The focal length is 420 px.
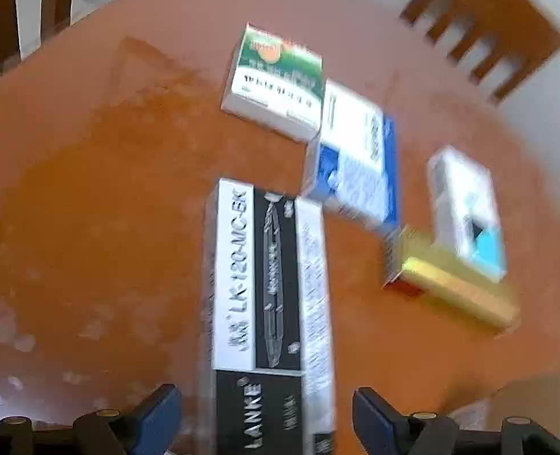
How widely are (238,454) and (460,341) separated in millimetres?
195

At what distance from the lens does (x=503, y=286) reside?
307 millimetres

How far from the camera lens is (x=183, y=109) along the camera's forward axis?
26.0cm

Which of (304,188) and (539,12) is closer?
(304,188)

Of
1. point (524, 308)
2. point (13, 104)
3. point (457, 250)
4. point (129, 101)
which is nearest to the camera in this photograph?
point (13, 104)

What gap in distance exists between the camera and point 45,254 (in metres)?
0.180

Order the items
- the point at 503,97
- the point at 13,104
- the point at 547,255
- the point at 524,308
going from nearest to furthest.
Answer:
the point at 13,104, the point at 524,308, the point at 547,255, the point at 503,97

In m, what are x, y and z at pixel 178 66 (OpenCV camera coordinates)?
(-0.069, -0.114, 0.277)

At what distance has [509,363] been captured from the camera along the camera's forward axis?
306 mm

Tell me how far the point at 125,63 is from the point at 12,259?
15.2 cm

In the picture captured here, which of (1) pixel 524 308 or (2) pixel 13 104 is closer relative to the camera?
(2) pixel 13 104

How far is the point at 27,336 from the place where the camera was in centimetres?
15.7

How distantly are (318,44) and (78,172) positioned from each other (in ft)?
0.870

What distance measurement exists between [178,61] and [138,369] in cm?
20.9

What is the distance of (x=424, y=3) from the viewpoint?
0.922 meters

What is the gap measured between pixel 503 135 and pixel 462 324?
339mm

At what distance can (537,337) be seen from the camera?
347 millimetres

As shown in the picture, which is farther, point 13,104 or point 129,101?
point 129,101

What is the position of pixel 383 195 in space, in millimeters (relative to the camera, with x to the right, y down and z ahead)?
(71, -23, 287)

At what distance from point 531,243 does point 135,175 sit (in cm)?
40.9

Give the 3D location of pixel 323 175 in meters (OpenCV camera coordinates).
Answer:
(0.027, -0.033, 0.267)

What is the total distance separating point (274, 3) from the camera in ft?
1.255

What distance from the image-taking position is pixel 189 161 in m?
0.243
